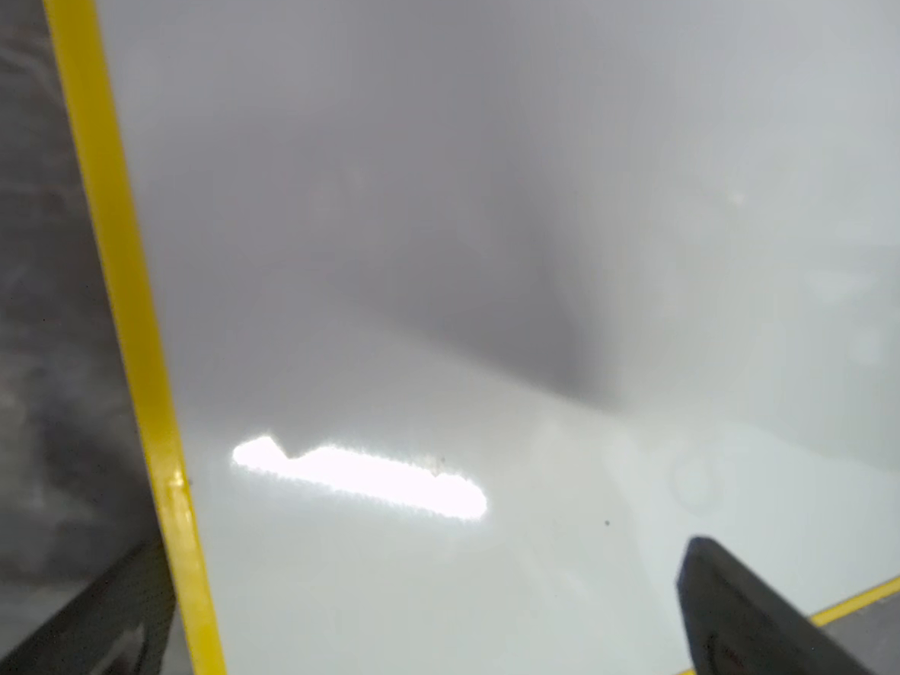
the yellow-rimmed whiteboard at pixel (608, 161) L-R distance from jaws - right 36 millimetres
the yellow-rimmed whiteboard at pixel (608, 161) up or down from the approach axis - up
